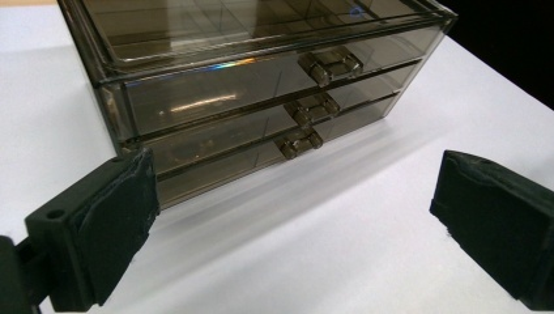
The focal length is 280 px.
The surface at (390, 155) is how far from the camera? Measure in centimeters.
25.1 centimeters
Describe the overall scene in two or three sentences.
A smoky, see-through plastic storage unit with pull-out compartments stands on a white surface. Two black gripper fingers reach in from the left and right sides of the view, with nothing held between them. The upper right corner of the background is dark.
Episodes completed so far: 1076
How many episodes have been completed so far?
So far, 1076 episodes have been completed.
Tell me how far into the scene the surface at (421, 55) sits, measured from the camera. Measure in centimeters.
21.7 centimeters
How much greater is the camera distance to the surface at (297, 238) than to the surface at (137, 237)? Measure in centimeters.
10.6 centimeters
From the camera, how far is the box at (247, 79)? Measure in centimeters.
13.1 centimeters
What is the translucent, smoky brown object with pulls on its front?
It is a small plastic drawer organizer.
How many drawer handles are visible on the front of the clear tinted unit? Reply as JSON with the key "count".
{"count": 3}
